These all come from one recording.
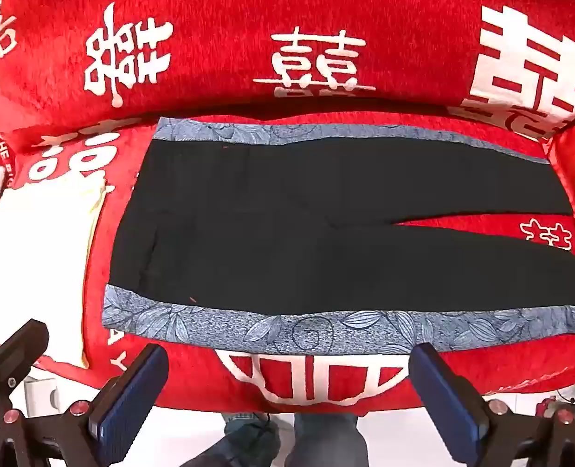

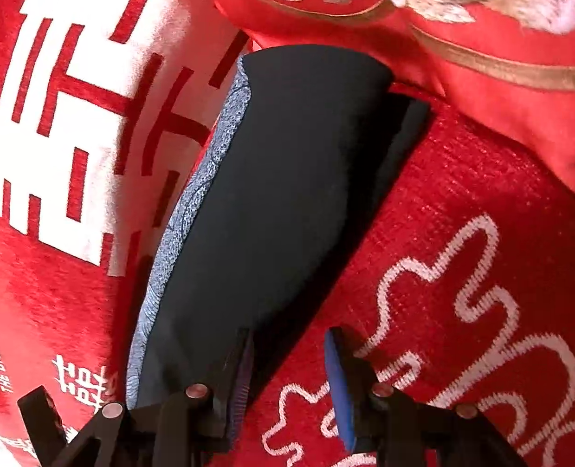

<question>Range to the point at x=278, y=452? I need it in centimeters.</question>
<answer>11.3 cm</answer>
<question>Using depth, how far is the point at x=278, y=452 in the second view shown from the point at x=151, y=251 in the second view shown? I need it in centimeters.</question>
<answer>27.6 cm</answer>
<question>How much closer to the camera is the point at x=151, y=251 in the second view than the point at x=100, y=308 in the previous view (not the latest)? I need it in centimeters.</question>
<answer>7.1 cm</answer>
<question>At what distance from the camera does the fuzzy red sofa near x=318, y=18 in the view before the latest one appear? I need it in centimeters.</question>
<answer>38.8 cm</answer>
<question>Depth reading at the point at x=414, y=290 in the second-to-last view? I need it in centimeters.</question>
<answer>35.9 cm</answer>
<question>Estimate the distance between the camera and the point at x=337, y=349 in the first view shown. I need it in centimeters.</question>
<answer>34.6 cm</answer>
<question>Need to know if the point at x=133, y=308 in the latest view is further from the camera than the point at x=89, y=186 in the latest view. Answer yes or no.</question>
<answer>yes</answer>
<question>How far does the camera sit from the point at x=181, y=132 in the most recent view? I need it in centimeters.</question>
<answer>26.3 cm</answer>
